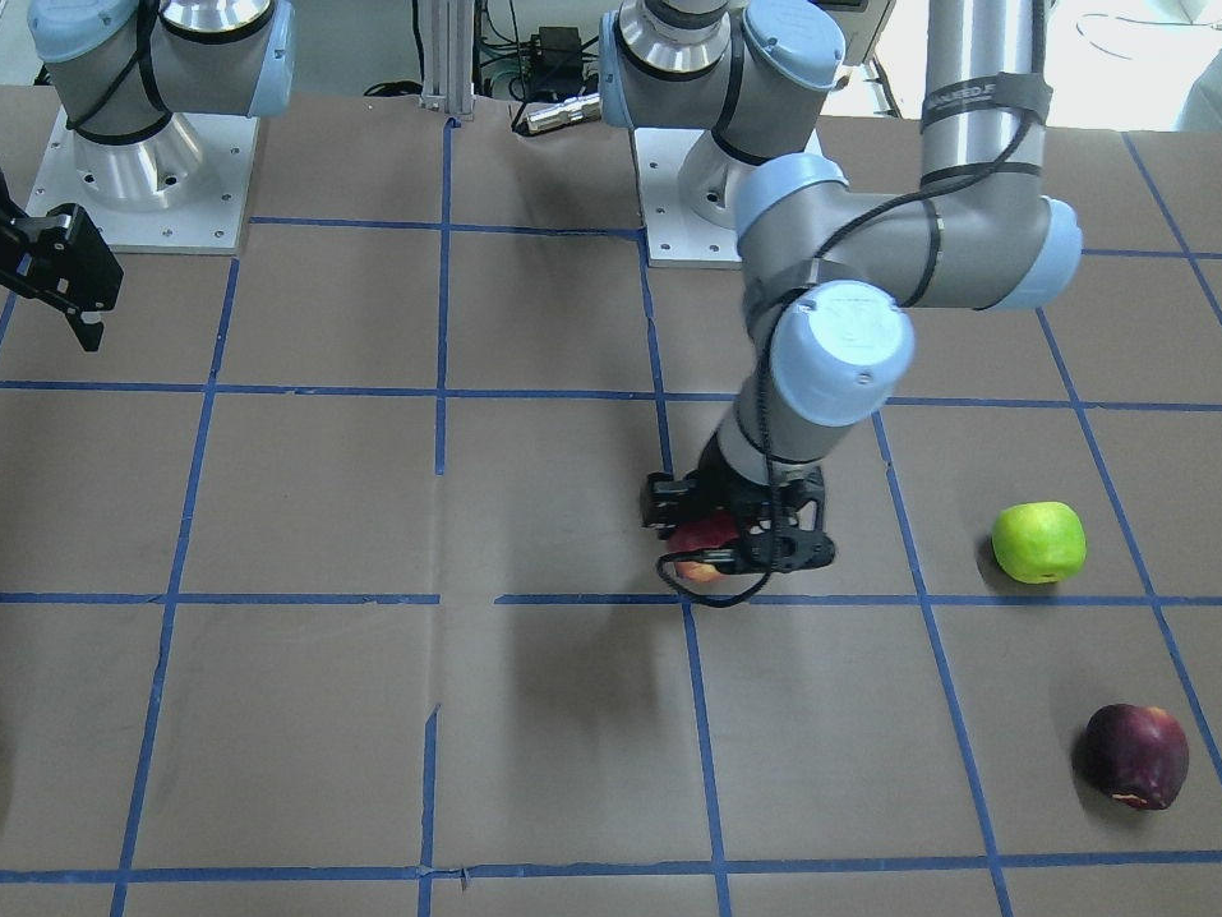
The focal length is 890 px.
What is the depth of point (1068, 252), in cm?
58.2
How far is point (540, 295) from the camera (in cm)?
104.3
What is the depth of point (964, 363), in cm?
102.8
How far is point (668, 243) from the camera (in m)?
1.081
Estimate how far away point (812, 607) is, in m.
0.866
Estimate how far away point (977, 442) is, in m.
0.976
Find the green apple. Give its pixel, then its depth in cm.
(1032, 542), 84.0 cm
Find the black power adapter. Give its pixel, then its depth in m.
(557, 53), 2.229 m
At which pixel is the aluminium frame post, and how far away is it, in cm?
(447, 24), 108.7 cm
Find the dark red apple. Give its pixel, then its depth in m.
(1137, 755), 0.747 m
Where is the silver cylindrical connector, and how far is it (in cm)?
(575, 111), 117.7 cm
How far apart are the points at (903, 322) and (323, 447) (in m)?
0.595
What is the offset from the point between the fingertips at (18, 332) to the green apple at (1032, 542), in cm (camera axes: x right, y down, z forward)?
80.2, 15.5, 28.2
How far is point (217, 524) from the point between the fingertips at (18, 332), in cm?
35.0
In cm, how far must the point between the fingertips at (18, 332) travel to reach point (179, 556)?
35.1
